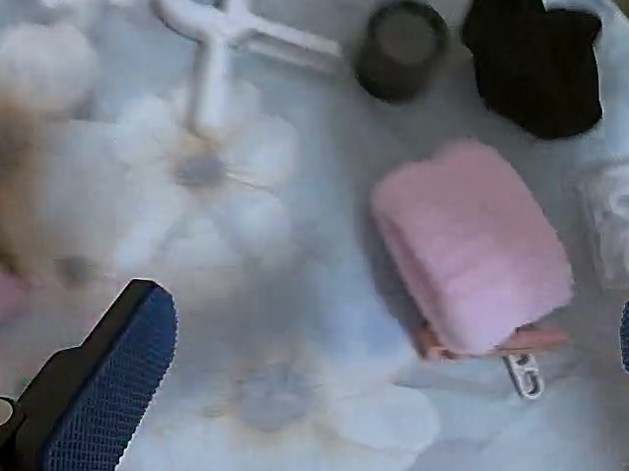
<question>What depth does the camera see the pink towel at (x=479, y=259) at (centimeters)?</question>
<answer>22.3 centimeters.</answer>
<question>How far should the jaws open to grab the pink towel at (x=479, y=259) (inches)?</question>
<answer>2.4 inches.</answer>
